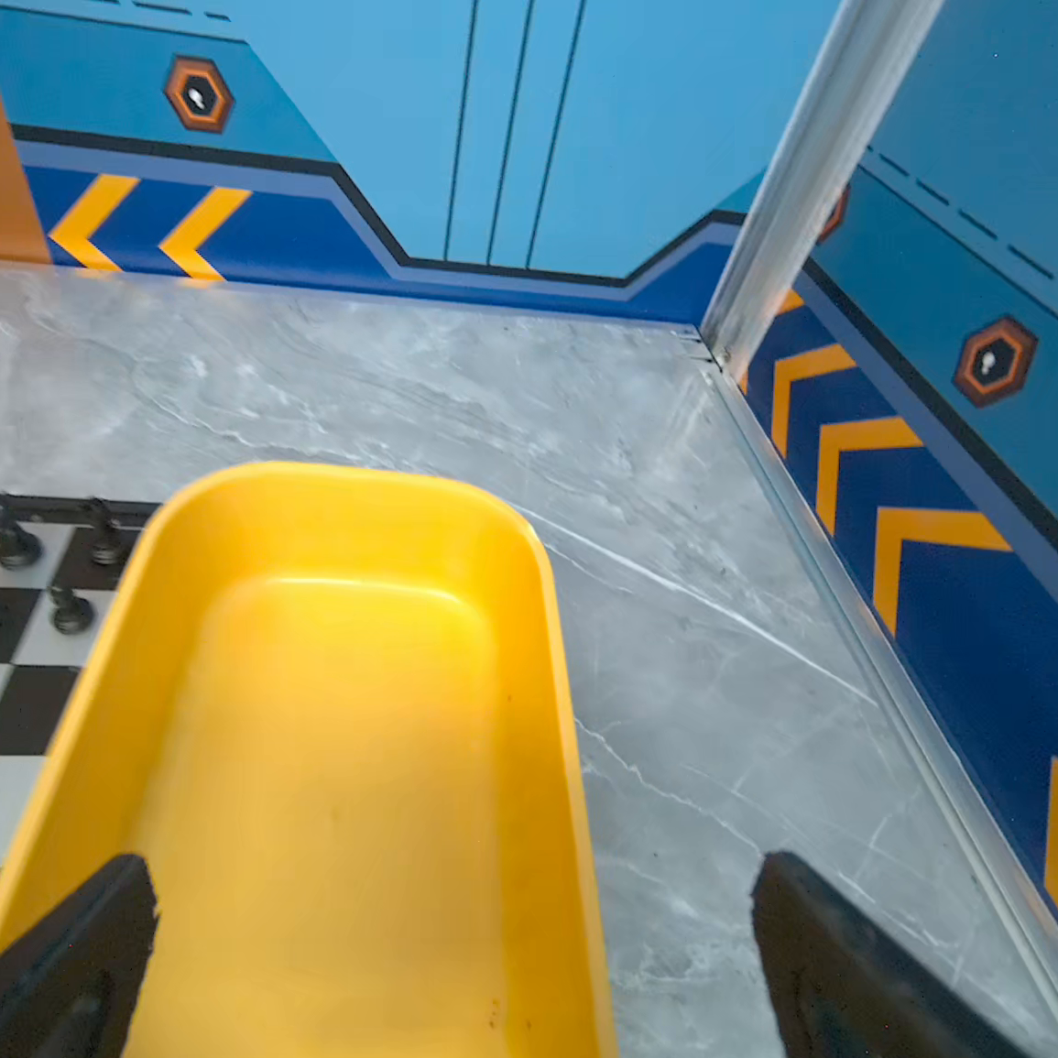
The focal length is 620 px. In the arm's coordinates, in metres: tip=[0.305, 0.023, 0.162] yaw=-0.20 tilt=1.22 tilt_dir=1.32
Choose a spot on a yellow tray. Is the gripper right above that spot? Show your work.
Yellow tray: at (315, 738)
Where the gripper would land: (391, 1024)
Gap right in the picture ≈ -0.037 m
Gap up in the picture ≈ 0.090 m
Picture right, in the arm's axes = (cos(yaw), sin(yaw)) = (cos(-0.20), sin(-0.20)) = (0.980, -0.199)
Picture up, in the arm's axes = (-sin(yaw), cos(yaw)) = (0.199, 0.980)
Move = gap right * picture right + gap up * picture up = -0.037 * (0.980, -0.199) + 0.090 * (0.199, 0.980) = (-0.018, 0.096) m
Goal = tip + move = (0.305, 0.023) + (-0.018, 0.096) = (0.287, 0.119) m
Distance to move = sqrt((-0.018)^2 + 0.096^2) = 0.098 m
Lined up (within 0.02 m)? 0.098 >= 0.02, so no
